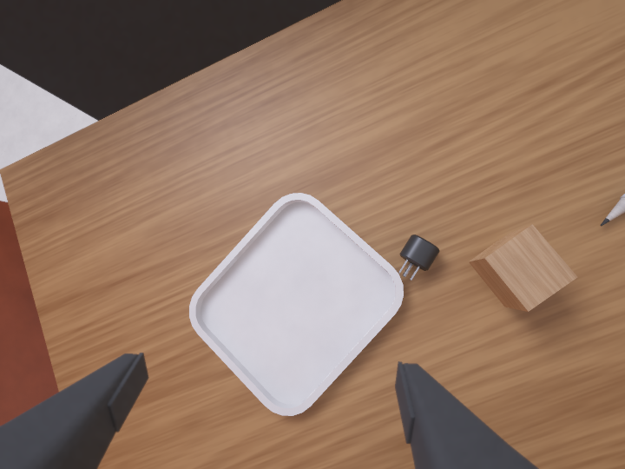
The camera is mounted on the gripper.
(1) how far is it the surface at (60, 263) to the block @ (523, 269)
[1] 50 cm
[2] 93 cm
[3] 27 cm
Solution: [1] 50 cm
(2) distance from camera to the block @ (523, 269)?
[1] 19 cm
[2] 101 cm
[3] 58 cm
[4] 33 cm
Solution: [4] 33 cm
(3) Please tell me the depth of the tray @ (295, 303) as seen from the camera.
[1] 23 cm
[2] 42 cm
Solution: [2] 42 cm
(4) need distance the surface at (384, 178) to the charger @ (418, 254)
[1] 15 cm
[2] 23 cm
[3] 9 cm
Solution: [3] 9 cm
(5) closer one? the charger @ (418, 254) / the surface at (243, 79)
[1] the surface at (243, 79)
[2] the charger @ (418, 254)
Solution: [2] the charger @ (418, 254)
